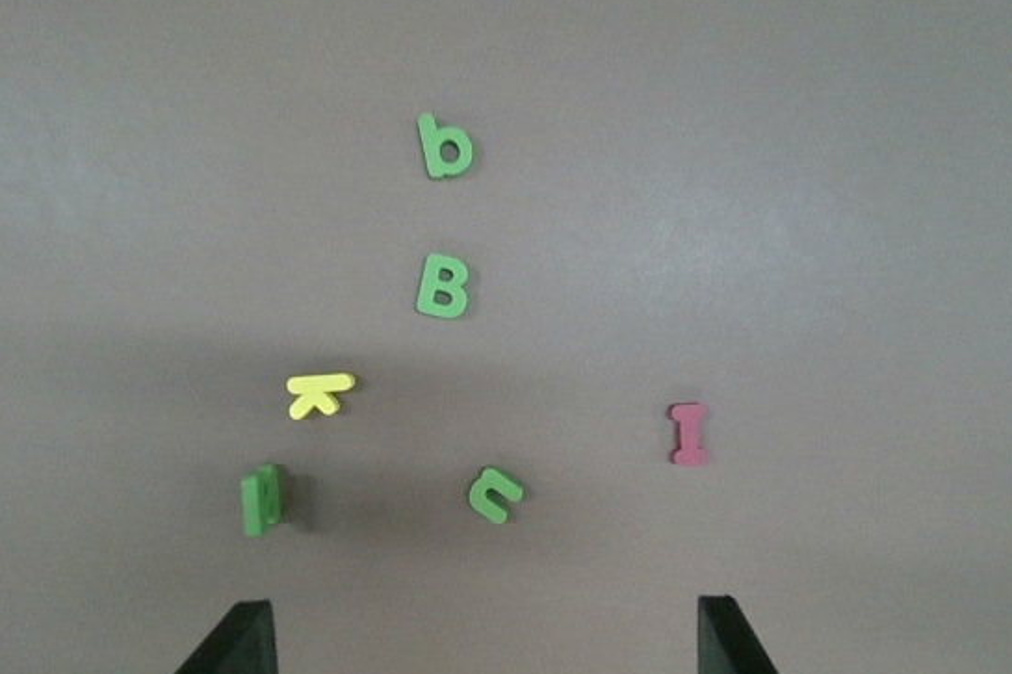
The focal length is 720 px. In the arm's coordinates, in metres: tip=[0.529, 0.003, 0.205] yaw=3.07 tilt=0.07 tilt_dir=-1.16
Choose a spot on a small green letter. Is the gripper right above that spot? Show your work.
Small green letter: at (433, 136)
Spot straight below the gripper: (524, 441)
Error right in the picture: about -0.043 m
Error up in the picture: about 0.157 m
Picture right, in the arm's axes = (cos(yaw), sin(yaw)) = (cos(3.07), sin(3.07)) = (-0.997, 0.072)
Picture up, in the arm's axes = (-sin(yaw), cos(yaw)) = (-0.072, -0.997)
Move = error right * picture right + error up * picture up = -0.043 * (-0.997, 0.072) + 0.157 * (-0.072, -0.997) = (0.032, -0.160) m
Goal = tip + move = (0.529, 0.003) + (0.032, -0.160) = (0.561, -0.157) m
Distance to move = sqrt(0.032^2 + (-0.160)^2) = 0.163 m
Lined up (within 0.02 m)? 0.163 >= 0.02, so no
